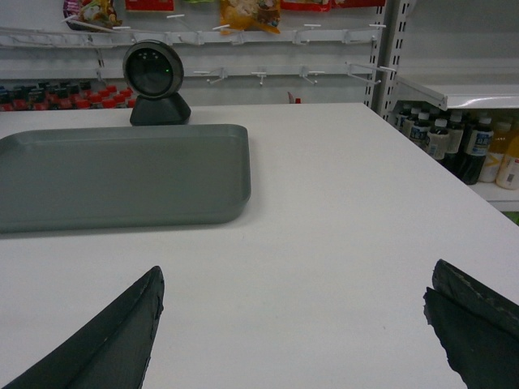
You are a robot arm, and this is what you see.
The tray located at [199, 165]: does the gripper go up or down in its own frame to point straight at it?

Down.

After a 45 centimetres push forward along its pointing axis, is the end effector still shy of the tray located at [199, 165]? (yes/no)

No.

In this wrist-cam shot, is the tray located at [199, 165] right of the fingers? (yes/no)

No.

